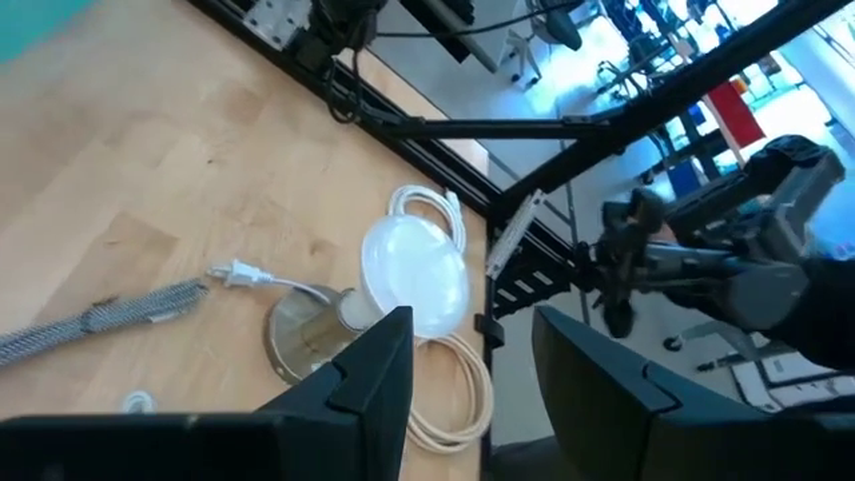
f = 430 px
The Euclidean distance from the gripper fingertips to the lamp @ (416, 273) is 18.6 cm.
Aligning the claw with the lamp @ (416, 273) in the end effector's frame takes 2.1 cm left and 6.3 cm down.
